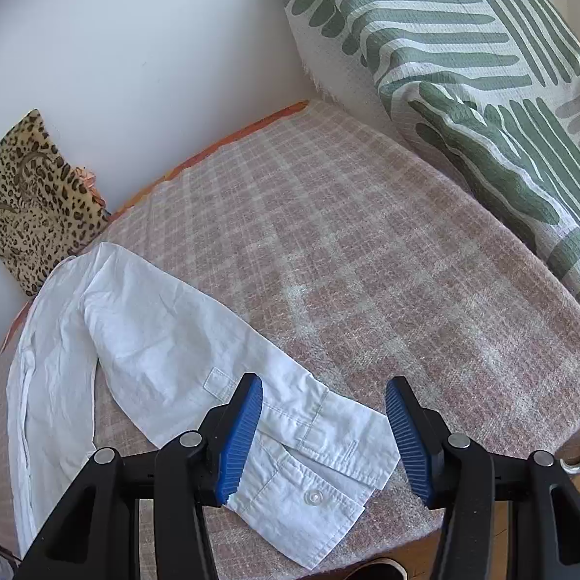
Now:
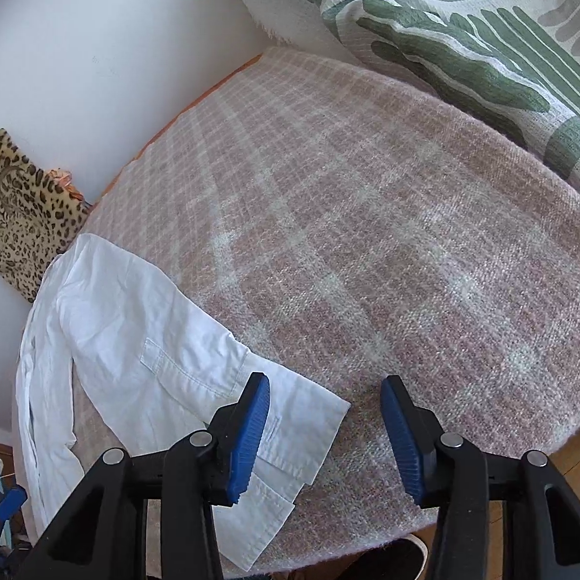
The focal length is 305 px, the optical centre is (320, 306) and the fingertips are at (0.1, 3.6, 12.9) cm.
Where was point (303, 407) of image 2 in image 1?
[377, 434]
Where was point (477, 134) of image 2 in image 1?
[506, 241]
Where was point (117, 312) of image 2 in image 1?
[162, 334]
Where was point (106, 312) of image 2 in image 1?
[147, 331]
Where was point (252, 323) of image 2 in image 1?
[329, 368]
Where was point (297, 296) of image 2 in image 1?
[371, 351]
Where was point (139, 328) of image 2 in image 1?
[200, 356]
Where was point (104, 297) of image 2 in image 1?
[141, 315]
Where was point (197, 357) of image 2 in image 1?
[278, 391]
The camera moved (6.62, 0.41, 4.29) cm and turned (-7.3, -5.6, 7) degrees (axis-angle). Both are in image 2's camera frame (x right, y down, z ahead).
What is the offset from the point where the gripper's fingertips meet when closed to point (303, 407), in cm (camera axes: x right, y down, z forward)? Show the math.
Match in image 1: (377, 434)
Lens distortion: small
Without the rotation = (377, 434) rotated by (7.3, 5.6, -7) degrees = (418, 384)
Disparity in x = 418 − 303 = 115 px
Pixels from centre = 418 − 320 = 98 px
Depth = (focal length × move right − pixels from centre × move ahead) / disparity = (305 × 6.62 − 98 × 4.29) / 115 = (2019.1 − 420.42) / 115 = 1598.68 / 115 = 13.9 cm
Right of the camera ≈ -0.8 cm
Down from the camera ≈ 4.8 cm
Offset = (right, down, depth) − fingertips = (-0.8, 4.8, 13.9) − (0.1, 3.6, 12.9) = (-0.9, 1.2, 1.0) cm
If I closed now, would that point be between the fingertips? maybe
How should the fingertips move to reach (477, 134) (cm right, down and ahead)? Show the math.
Match in image 1: (506, 241)
Lens distortion: too large to triangulate
Depth by eye ≈ 13.4 cm
Right of the camera ≈ 8.9 cm
Down from the camera ≈ -9.7 cm
Offset = (right, down, depth) − fingertips = (8.9, -9.7, 13.4) − (0.1, 3.6, 12.9) = (8.8, -13.3, 0.5) cm
If I closed now, would that point be between the fingertips? no
